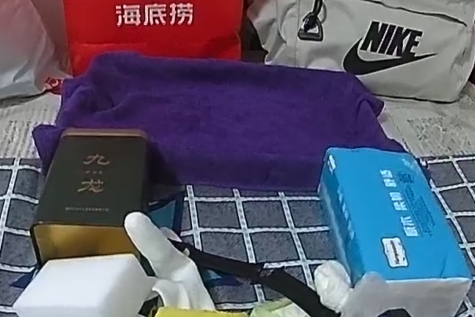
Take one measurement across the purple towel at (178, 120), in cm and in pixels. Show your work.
Actual span ≈ 35.4 cm
Endpoints: (58, 111), (390, 138)
Span in pixels = sqrt((390 - 58)^2 + (138 - 111)^2) = 333 px
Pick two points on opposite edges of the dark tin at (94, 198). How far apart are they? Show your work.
Actual span ≈ 8.1 cm
Endpoints: (39, 197), (147, 199)
Span in pixels = sqrt((147 - 39)^2 + (199 - 197)^2) = 108 px
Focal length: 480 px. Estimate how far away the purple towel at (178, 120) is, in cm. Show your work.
Distance = focal length * actual span / span in pixels = 480 * 35.4 / 333 = 51.0 cm
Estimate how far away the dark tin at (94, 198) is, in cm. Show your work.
Distance = focal length * actual span / span in pixels = 480 * 8.1 / 108 = 36.0 cm
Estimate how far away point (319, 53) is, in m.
0.590
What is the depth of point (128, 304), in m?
0.287
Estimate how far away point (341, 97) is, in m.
0.566
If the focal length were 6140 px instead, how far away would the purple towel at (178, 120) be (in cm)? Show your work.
Distance = focal length * actual span / span in pixels = 6140 * 35.4 / 333 = 652.7 cm
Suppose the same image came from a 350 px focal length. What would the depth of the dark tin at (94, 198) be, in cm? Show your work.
Distance = focal length * actual span / span in pixels = 350 * 8.1 / 108 = 26.2 cm
